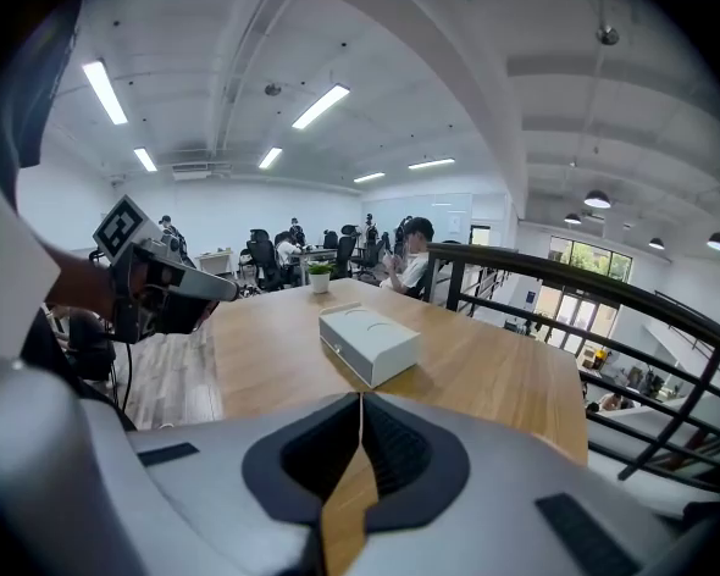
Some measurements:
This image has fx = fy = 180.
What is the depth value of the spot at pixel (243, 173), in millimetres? 4322mm
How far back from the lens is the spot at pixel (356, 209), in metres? 6.644m
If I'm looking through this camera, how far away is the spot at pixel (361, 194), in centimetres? 658.0cm
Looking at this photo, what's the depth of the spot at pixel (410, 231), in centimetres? 139.7cm
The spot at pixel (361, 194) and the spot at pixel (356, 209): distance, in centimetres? 60.4cm
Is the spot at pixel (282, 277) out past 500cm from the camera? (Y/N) N
